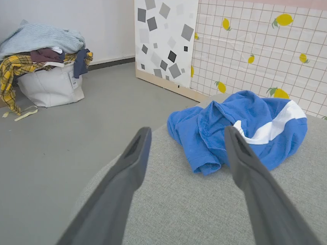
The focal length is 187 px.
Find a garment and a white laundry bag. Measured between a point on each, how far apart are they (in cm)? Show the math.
Garment: pixel (216, 129), depth ≈ 32.0 cm
White laundry bag: pixel (47, 83), depth ≈ 103.5 cm
Offset across the image ≈ 83.0 cm
Depth offset = 103.5 - 32.0 = 71.5 cm
Distance = √(offset across the image² + depth offset²) = √(83.0² + 71.5²) = 109.6 cm
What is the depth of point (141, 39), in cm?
137.6
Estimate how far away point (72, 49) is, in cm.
106.0
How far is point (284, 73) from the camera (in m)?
0.905
